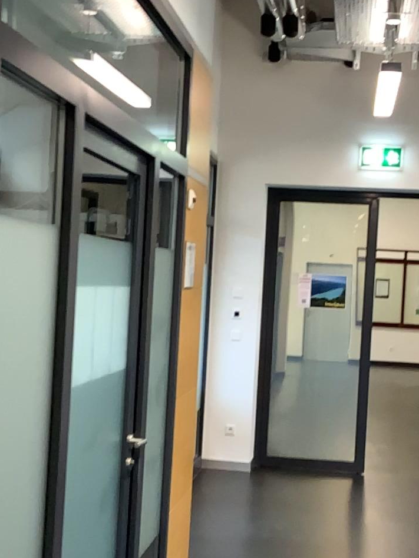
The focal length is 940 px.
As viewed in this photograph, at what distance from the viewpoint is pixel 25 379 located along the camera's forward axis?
2.36m

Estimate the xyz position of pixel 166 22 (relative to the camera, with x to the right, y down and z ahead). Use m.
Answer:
(-0.16, -0.97, 3.60)

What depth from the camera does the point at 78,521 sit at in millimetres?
3926

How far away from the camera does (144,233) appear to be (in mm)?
3953

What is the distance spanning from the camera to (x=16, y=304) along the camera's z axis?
2.27 meters

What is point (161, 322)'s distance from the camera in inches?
158

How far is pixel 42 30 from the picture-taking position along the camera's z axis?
446 centimetres

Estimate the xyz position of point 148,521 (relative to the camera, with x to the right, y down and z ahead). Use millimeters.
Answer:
(-258, 1032, 4023)

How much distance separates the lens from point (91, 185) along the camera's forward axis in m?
4.07

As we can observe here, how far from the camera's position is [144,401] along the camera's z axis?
4.01 m

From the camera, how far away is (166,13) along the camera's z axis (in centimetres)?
353
